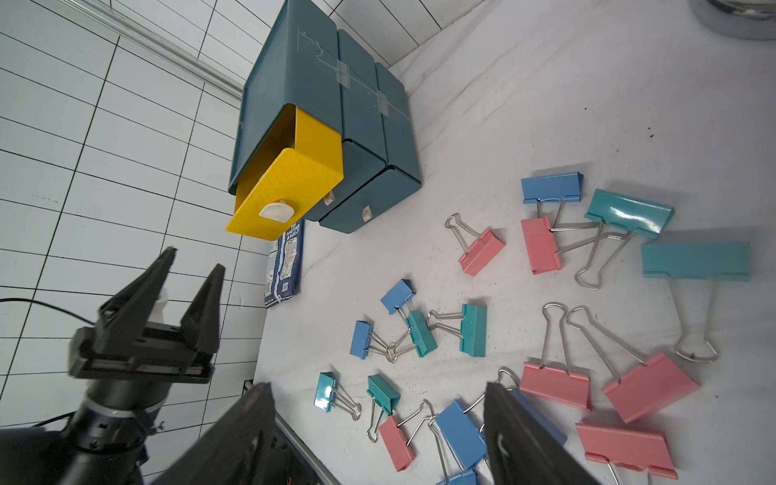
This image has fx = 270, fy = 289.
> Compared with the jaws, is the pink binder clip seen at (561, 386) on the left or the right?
Right
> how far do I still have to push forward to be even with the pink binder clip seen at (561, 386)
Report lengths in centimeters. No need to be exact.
About 10 cm
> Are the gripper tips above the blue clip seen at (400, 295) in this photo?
No
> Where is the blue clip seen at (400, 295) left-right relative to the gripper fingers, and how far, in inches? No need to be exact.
1 in to the right
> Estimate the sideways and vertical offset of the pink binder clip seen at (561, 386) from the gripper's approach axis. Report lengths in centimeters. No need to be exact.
16 cm to the right, 12 cm down
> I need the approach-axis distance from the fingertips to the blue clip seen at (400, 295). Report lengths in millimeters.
About 254 mm
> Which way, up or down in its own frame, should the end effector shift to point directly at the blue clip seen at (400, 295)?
Down
